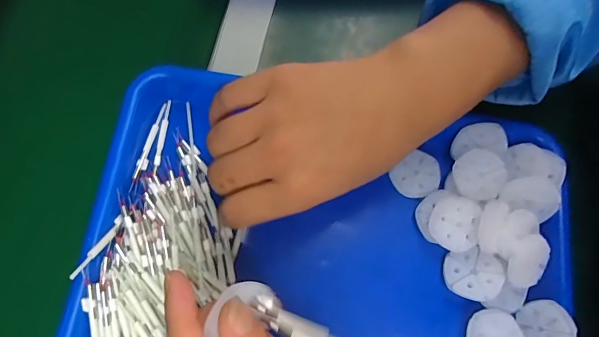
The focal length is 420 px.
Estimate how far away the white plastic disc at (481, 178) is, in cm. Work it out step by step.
Edges: (449, 176), (507, 176)
True size ≈ 4.3 cm
Size in pixels = 507 - 449 = 58 px
Distance from the camera = focal length * true size / size in pixels = 420 * 4.3 / 58 = 31.1 cm
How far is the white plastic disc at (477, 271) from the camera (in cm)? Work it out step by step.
Edges: (442, 273), (505, 273)
True size ≈ 4.4 cm
Size in pixels = 505 - 442 = 63 px
Distance from the camera = focal length * true size / size in pixels = 420 * 4.4 / 63 = 29.3 cm
